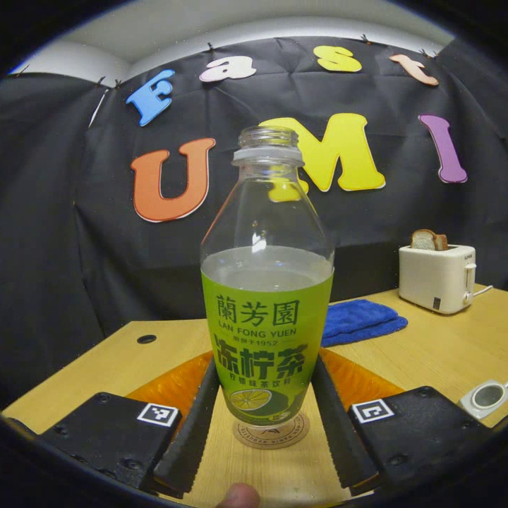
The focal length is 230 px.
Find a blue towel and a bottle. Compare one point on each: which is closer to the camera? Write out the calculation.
Blue towel: at (360, 319), depth ≈ 40.3 cm
Bottle: at (266, 251), depth ≈ 8.1 cm
Comparison: 8.1 < 40.3
Answer: bottle
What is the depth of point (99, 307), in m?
0.635
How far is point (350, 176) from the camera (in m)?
0.587
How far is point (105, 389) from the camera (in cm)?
24.7
